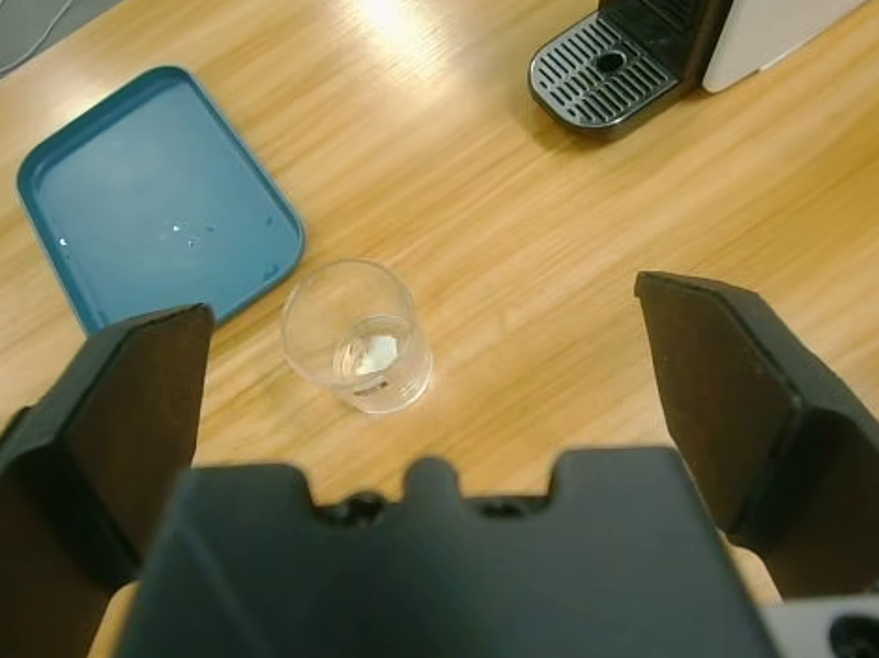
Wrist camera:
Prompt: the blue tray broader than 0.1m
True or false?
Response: true

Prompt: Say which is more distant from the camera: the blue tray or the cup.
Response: the blue tray

